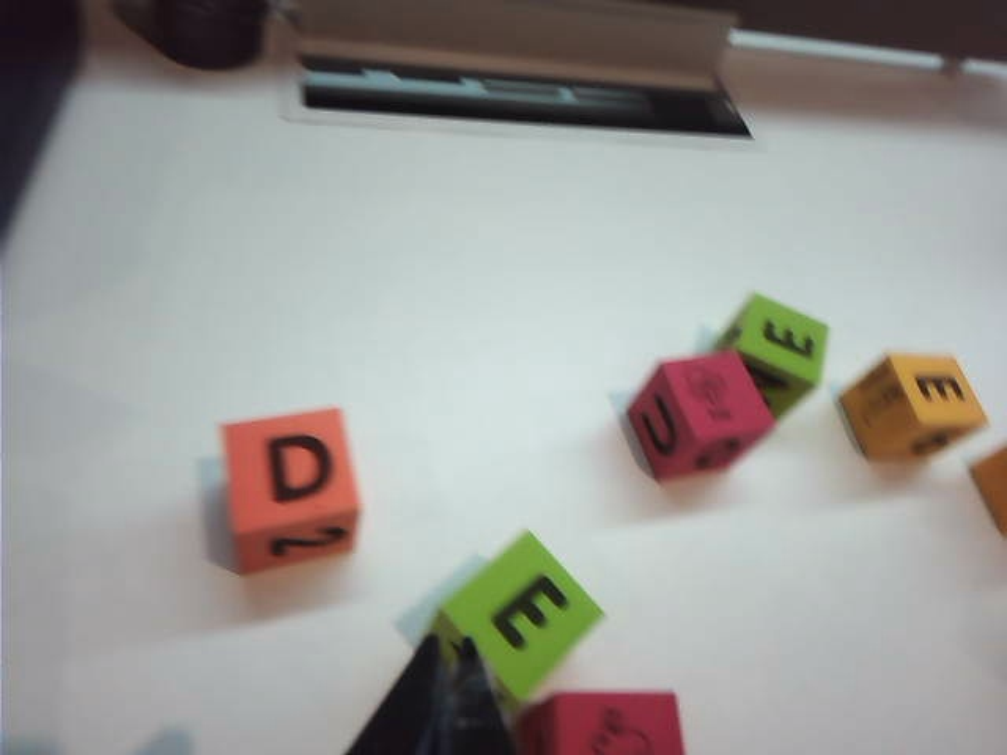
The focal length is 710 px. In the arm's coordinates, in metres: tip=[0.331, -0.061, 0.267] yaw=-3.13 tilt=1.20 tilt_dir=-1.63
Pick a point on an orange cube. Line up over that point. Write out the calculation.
Orange cube: pixel (291, 489)
Spot straight below the gripper: below the image
Error right in the image: about -0.053 m
Error up in the image: about 0.119 m
Image right, in the arm's axes = (cos(yaw), sin(yaw)) = (cos(-3.13), sin(-3.13)) = (-1.000, -0.012)
Image up, in the arm's axes = (-sin(yaw), cos(yaw)) = (0.012, -1.000)
Move = error right * image right + error up * image up = -0.053 * (-1.000, -0.012) + 0.119 * (0.012, -1.000) = (0.054, -0.118) m
Target = tip + move = (0.331, -0.061) + (0.054, -0.118) = (0.385, -0.179) m
Length of the move = sqrt(0.054^2 + (-0.118)^2) = 0.130 m
Lined up to begin with (within 0.02 m)? 0.130 >= 0.02, so no
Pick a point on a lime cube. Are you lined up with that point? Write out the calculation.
Lime cube: pixel (520, 611)
Spot straight below the gripper: below the image
Error right in the image: about 0.044 m
Error up in the image: about 0.079 m
Image right, in the arm's axes = (cos(yaw), sin(yaw)) = (cos(-3.13), sin(-3.13)) = (-1.000, -0.012)
Image up, in the arm's axes = (-sin(yaw), cos(yaw)) = (0.012, -1.000)
Move = error right * image right + error up * image up = 0.044 * (-1.000, -0.012) + 0.079 * (0.012, -1.000) = (-0.043, -0.080) m
Target = tip + move = (0.331, -0.061) + (-0.043, -0.080) = (0.288, -0.141) m
Length of the move = sqrt((-0.043)^2 + (-0.080)^2) = 0.091 m
Lined up (within 0.02 m)? 0.091 >= 0.02, so no
